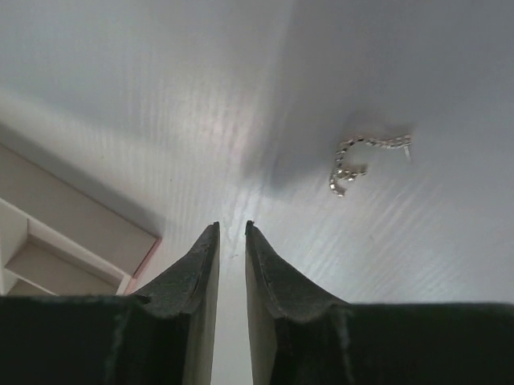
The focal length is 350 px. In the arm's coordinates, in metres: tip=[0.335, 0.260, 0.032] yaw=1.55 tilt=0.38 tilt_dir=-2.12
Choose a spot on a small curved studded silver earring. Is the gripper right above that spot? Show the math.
Small curved studded silver earring: pixel (342, 172)
Where the gripper would land: (246, 201)
Offset right in the picture ≈ 0.038 m
Offset up in the picture ≈ 0.027 m
Picture right, in the arm's axes = (cos(yaw), sin(yaw)) = (cos(1.55), sin(1.55)) = (0.021, 1.000)
Picture up, in the arm's axes = (-sin(yaw), cos(yaw)) = (-1.000, 0.021)
Move = offset right × picture right + offset up × picture up = 0.038 × (0.021, 1.000) + 0.027 × (-1.000, 0.021) = (-0.026, 0.039) m
Target = tip + move = (0.335, 0.260) + (-0.026, 0.039) = (0.309, 0.299) m
Length of the move = √((-0.026)² + 0.039²) = 0.047 m
Lined up (within 0.02 m)? 0.047 ≥ 0.02, so no
